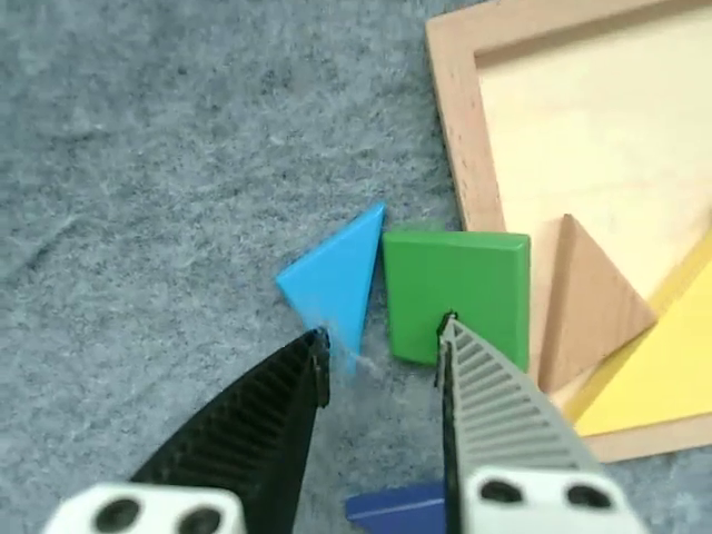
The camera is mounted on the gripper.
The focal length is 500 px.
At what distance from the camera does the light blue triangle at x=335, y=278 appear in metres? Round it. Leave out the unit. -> 0.13
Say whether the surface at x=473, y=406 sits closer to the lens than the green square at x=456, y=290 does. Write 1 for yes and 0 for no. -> 1
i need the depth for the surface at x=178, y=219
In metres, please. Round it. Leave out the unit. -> 0.14
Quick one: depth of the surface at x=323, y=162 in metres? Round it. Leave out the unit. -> 0.13
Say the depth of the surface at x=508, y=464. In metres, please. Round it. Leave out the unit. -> 0.08
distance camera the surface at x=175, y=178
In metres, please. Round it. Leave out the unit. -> 0.13
